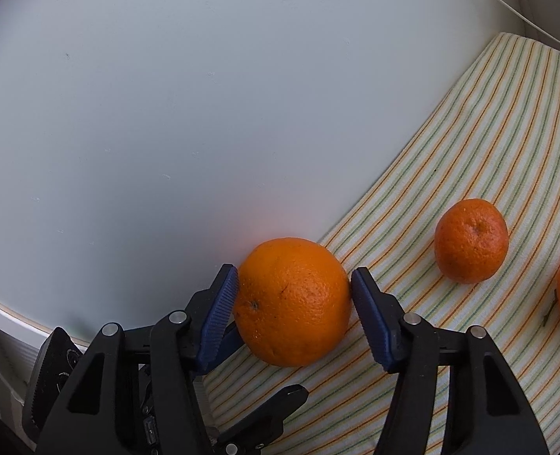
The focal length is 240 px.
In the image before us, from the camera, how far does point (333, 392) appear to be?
99 millimetres

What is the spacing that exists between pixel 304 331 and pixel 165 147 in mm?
96

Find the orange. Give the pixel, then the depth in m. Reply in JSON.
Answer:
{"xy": [292, 301], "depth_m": 0.104}

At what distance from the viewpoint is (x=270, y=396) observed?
119 millimetres

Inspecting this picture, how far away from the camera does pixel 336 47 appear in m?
0.08

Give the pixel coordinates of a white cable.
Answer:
(501, 1)

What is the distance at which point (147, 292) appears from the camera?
11.9 centimetres

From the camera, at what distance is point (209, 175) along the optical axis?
94mm

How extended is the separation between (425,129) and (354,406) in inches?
6.20

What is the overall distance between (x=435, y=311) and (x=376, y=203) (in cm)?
6.8

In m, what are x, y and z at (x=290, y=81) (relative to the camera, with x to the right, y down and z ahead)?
(0.003, -0.056, 0.081)

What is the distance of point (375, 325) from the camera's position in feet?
0.26

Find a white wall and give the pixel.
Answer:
[172,118]

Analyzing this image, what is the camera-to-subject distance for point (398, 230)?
11.2cm

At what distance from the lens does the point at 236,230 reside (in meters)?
0.12

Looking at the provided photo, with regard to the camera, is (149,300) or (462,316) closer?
(462,316)

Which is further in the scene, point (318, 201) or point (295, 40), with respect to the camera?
point (318, 201)

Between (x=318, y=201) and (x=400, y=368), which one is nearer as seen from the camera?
(x=400, y=368)

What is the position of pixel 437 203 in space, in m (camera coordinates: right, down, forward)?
(0.078, -0.011, 0.101)

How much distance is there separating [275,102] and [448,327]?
11.8 centimetres
